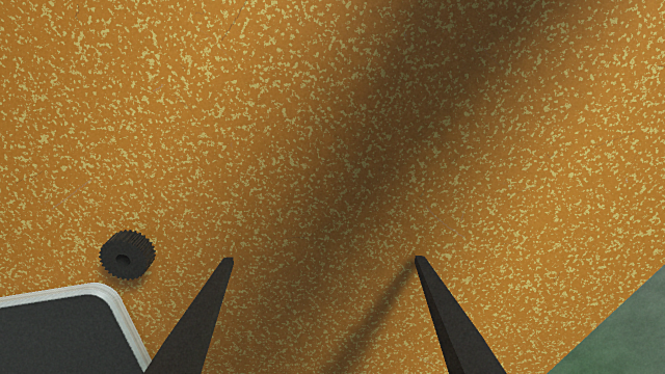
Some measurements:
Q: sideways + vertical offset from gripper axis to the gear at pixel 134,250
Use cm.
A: 8.4 cm left / 0.6 cm up
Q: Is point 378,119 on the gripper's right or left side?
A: right
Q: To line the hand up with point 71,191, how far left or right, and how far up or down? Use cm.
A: 11.1 cm left / 3.0 cm up
